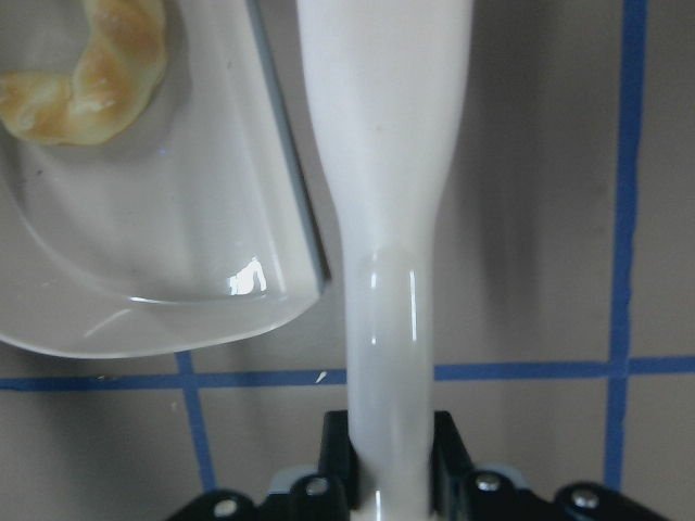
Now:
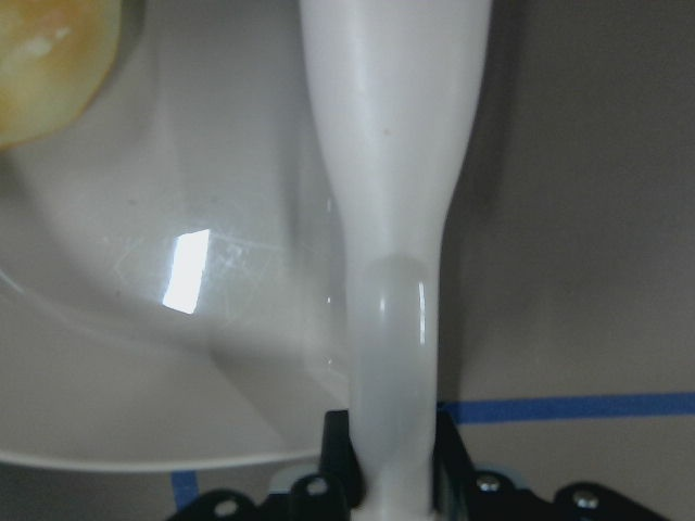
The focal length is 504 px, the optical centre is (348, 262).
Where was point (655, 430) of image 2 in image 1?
[497, 390]
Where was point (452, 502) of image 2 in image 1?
on the gripper
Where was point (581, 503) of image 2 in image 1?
on the gripper
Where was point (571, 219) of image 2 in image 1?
hidden
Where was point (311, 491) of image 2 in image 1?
on the gripper
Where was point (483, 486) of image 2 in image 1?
on the gripper
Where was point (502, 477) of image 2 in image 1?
on the gripper
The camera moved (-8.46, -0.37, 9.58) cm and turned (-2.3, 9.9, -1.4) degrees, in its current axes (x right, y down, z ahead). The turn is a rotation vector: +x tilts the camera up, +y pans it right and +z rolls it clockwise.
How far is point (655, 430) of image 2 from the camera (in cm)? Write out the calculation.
Same point in image 1: (497, 390)
Lens distortion: small
Without the rotation = (497, 390) rotated by (2.3, -9.9, 1.4) degrees = (402, 367)
Parallax in x = 402 - 655 = -253 px
Pixels from centre = 402 - 348 = 54 px
Depth = (focal length * move right - pixels from centre * move ahead) / parallax = (504 * (-8.46) - 54 * 9.58) / (-253) = (-4263.84 - 517.32) / (-253) = -4781.16 / (-253) = 18.9 cm
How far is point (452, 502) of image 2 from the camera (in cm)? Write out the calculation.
Same point in image 1: it moves with the camera, so can't triangulate
Depth by eye ~ 12.2 cm
